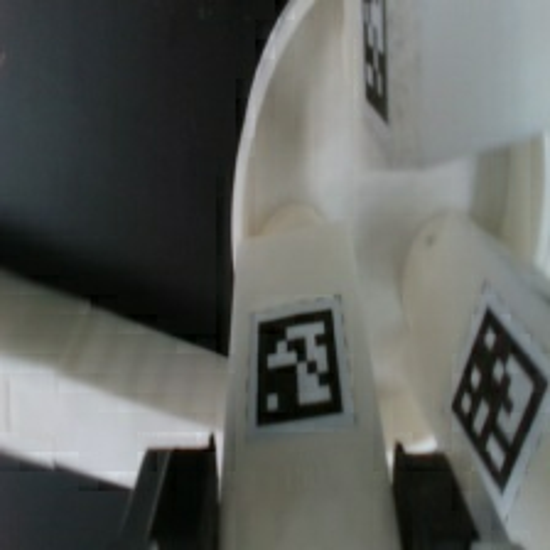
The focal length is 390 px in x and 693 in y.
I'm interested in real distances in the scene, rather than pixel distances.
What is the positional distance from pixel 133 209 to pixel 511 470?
0.438 ft

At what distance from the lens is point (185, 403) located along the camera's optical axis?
0.14 meters

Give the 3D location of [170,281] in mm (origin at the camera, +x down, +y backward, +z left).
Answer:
(2, -159, 44)

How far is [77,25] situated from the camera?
5.40 inches

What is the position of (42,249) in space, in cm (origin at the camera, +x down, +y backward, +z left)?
(-0.5, -15.4, 9.3)

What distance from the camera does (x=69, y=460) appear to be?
0.455 ft

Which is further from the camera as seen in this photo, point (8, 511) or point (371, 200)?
point (8, 511)

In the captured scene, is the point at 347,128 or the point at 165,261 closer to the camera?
the point at 347,128

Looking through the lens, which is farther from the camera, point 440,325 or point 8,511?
point 8,511

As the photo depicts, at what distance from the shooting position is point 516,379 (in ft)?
0.31

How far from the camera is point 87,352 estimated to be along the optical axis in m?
0.14

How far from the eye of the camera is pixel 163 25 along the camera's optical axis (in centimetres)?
13.8

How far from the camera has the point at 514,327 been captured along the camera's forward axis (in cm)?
9.8

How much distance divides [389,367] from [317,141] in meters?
0.05

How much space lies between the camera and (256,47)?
141 millimetres

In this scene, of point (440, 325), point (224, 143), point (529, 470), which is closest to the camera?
point (529, 470)

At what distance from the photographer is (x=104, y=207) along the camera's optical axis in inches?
5.96

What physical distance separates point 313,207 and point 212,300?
0.05 meters

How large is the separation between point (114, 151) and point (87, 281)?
3.3 centimetres

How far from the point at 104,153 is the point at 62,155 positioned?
0.02 metres

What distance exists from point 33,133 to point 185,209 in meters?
0.06

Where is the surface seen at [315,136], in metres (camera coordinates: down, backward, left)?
(-0.027, -0.136, -0.013)

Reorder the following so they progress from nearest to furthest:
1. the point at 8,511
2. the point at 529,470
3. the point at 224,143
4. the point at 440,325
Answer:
the point at 529,470
the point at 440,325
the point at 224,143
the point at 8,511
